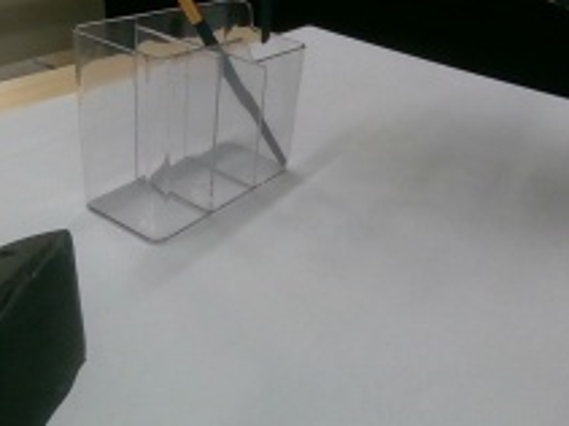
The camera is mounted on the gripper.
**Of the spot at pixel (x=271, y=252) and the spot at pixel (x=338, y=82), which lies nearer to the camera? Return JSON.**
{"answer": "spot at pixel (x=271, y=252)"}

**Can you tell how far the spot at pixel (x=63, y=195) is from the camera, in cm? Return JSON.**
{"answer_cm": 33.9}

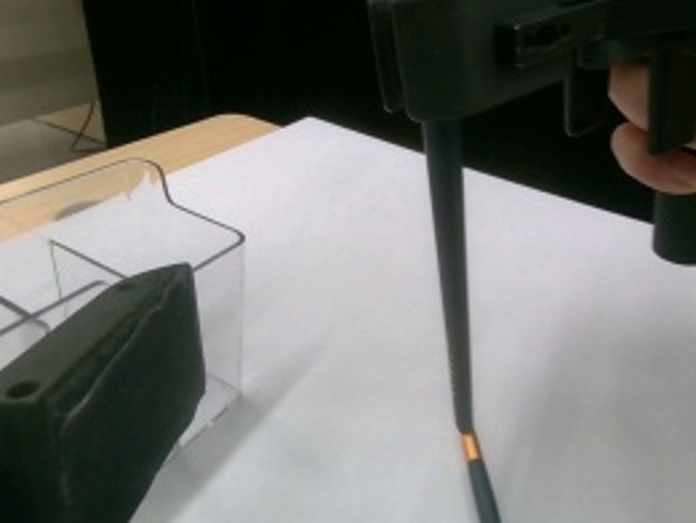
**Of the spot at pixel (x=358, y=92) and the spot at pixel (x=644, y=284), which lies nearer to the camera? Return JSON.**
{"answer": "spot at pixel (x=644, y=284)"}

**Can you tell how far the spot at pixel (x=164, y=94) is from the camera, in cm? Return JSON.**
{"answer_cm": 131.6}

